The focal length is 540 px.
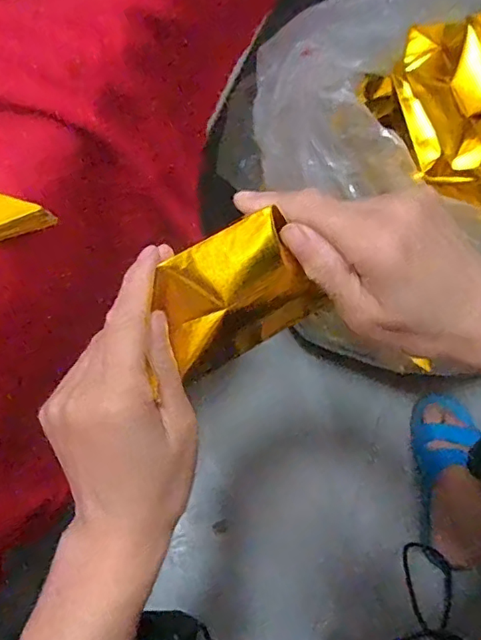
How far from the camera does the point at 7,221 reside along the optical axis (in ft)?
0.834

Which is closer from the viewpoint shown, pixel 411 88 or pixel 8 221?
pixel 8 221

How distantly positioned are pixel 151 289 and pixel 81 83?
12.4cm

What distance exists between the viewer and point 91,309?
0.303 metres

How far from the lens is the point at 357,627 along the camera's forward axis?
661 mm

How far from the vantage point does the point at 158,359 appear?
0.249 m

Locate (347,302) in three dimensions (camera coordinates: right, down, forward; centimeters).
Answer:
(5.2, -0.8, 26.4)

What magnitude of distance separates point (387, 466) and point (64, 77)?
25.90 inches

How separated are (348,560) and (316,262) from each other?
1.873 feet

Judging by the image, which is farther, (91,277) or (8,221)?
(91,277)

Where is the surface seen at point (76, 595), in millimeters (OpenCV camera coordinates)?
(-78, 132, 244)

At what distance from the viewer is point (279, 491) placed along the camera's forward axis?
0.742 meters

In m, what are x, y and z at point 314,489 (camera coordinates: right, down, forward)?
(0.104, 0.239, 0.741)

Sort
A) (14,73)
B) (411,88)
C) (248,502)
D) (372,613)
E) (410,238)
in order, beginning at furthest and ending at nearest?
1. (248,502)
2. (372,613)
3. (411,88)
4. (14,73)
5. (410,238)

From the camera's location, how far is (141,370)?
9.44 inches

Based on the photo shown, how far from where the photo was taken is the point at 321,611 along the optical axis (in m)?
0.680

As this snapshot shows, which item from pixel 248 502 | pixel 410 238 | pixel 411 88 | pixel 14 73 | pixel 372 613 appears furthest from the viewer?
pixel 248 502

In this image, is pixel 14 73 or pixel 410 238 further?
pixel 14 73

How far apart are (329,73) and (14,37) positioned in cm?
27.5

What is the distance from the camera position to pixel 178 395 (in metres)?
0.257

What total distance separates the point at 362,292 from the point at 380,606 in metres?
0.574

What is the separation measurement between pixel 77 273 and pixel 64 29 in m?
0.129

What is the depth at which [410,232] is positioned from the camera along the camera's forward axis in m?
0.247
